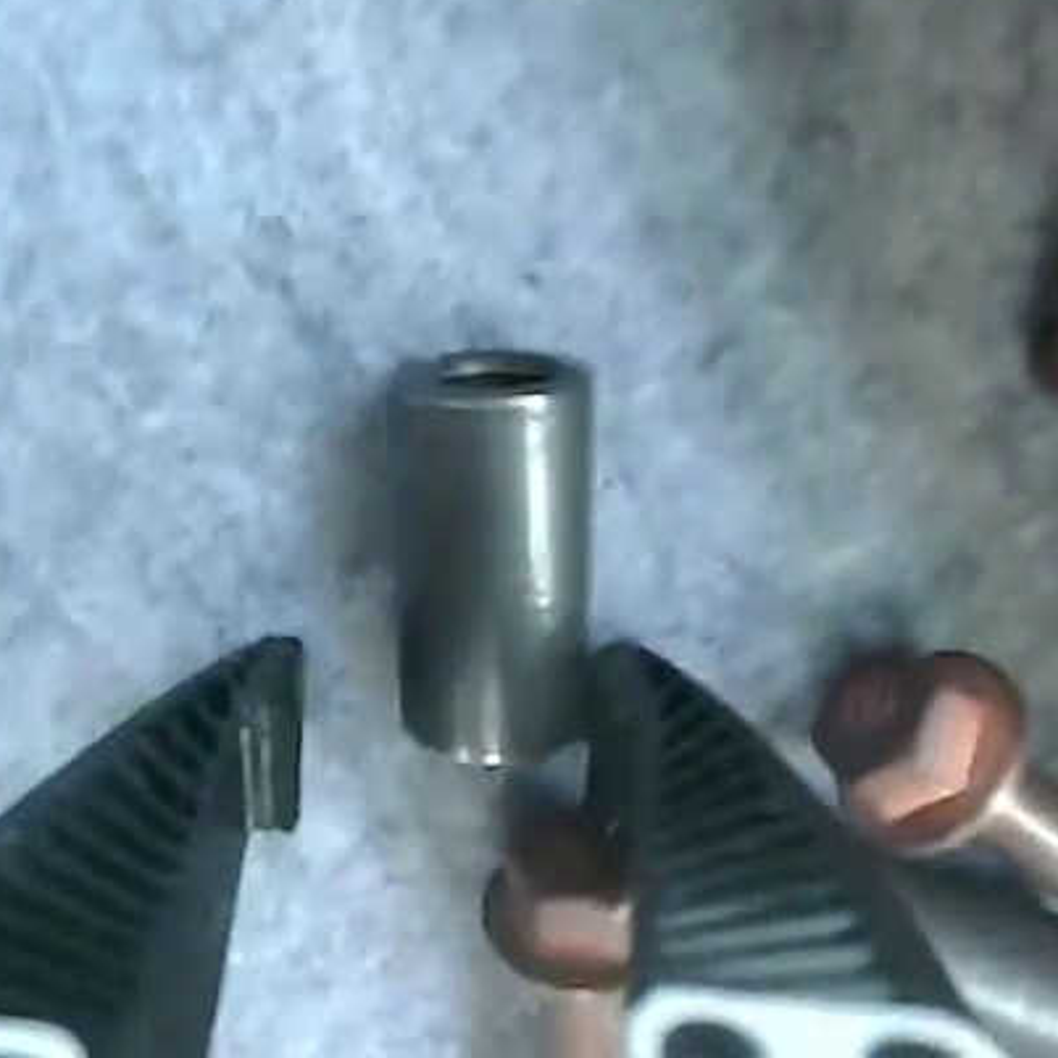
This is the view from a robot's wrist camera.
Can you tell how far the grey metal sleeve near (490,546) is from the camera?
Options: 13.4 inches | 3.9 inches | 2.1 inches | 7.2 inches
3.9 inches

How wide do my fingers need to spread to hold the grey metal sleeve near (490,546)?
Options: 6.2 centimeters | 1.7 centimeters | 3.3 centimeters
1.7 centimeters

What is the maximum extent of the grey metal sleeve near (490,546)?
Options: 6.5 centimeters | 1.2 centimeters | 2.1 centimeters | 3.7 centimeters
3.7 centimeters

